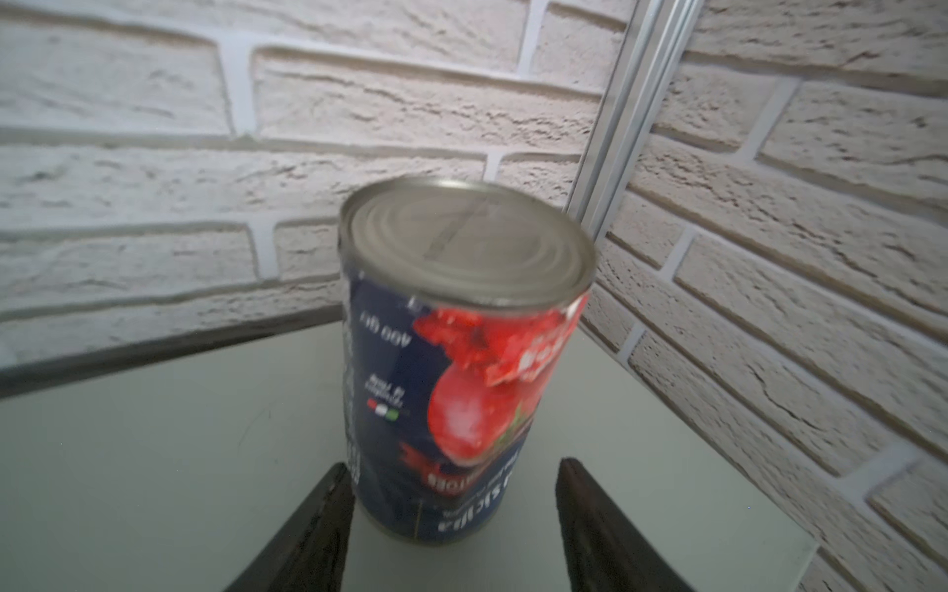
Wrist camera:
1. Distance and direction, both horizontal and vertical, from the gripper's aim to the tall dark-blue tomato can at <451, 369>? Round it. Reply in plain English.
Go 0 cm to the right and 4 cm up.
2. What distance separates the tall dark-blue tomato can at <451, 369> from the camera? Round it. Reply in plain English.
8 cm or so.
